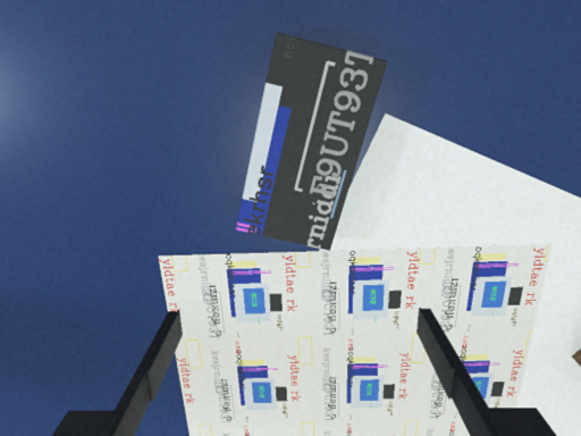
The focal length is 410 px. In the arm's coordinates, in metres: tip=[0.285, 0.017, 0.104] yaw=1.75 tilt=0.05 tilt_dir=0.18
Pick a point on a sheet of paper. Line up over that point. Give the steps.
Sheet of paper: at (347, 336)
Going straight down, the gripper lands at: (297, 203)
Offset right in the picture: about 0.039 m
Offset up in the picture: about -0.126 m
Picture right, in the arm's axes = (cos(yaw), sin(yaw)) = (cos(1.75), sin(1.75)) = (-0.178, 0.984)
Picture up, in the arm's axes = (-sin(yaw), cos(yaw)) = (-0.984, -0.178)
Move = offset right * picture right + offset up * picture up = 0.039 * (-0.178, 0.984) + (-0.126) * (-0.984, -0.178) = (0.117, 0.061) m
Target = tip + move = (0.285, 0.017) + (0.117, 0.061) = (0.402, 0.078) m
Distance to move = sqrt(0.117^2 + 0.061^2) = 0.132 m
Already lined up (within 0.02 m)? 0.132 >= 0.02, so no
